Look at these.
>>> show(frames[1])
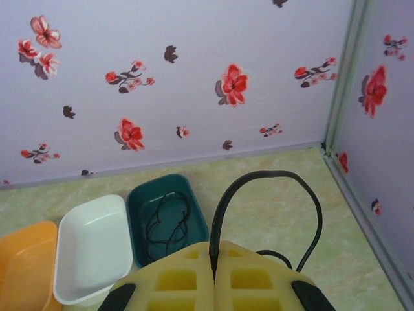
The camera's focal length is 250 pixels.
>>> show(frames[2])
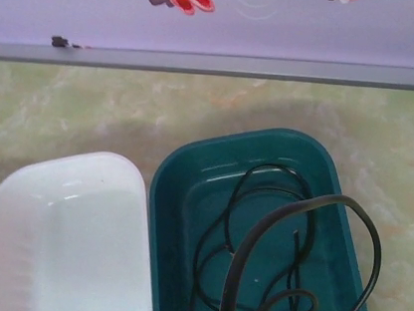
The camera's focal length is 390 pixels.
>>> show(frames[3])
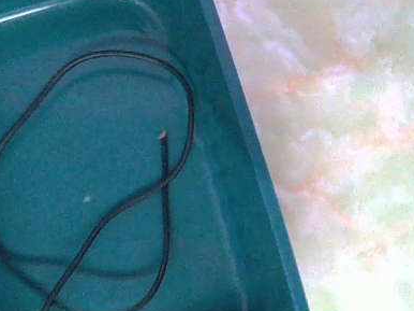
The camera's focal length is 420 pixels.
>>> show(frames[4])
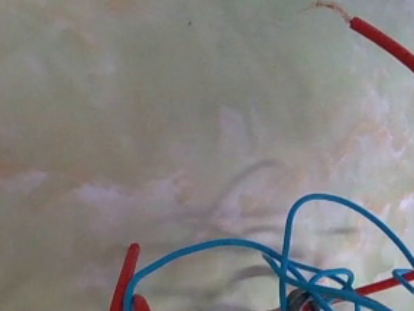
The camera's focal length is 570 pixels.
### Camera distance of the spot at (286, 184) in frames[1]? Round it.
Around 0.67 metres

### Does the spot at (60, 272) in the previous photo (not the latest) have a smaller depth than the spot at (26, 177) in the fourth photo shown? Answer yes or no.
No

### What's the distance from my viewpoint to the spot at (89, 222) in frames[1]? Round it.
Around 0.66 metres

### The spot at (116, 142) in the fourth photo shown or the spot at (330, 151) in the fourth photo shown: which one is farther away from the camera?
The spot at (330, 151) in the fourth photo shown

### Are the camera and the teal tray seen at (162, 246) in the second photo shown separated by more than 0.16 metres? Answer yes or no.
Yes

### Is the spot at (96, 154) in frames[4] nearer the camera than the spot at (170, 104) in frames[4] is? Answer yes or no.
Yes

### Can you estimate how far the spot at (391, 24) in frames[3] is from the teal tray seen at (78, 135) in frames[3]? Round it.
Around 0.19 metres

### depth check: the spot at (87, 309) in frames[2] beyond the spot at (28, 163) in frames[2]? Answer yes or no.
No

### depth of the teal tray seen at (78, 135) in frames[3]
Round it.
Around 0.23 metres

